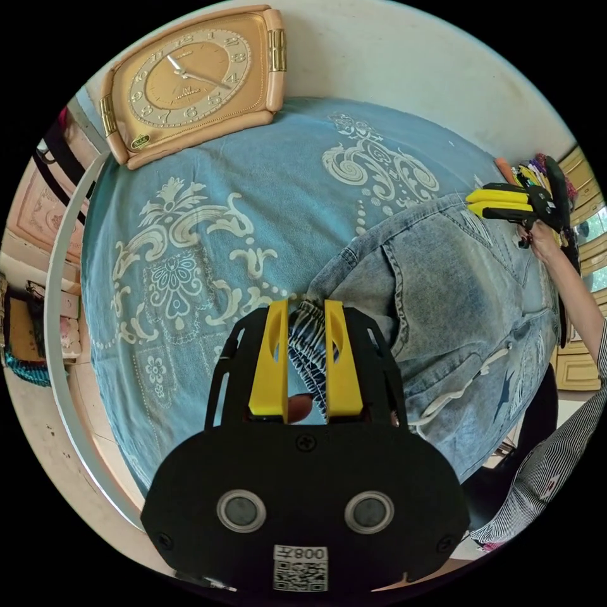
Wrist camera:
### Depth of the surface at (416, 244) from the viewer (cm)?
The camera is 22 cm from the surface at (416, 244).

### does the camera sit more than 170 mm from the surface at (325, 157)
Yes.

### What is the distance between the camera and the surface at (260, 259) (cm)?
Around 20 cm.

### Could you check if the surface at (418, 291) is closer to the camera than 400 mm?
Yes.

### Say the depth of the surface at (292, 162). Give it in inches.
About 9 in from the camera.

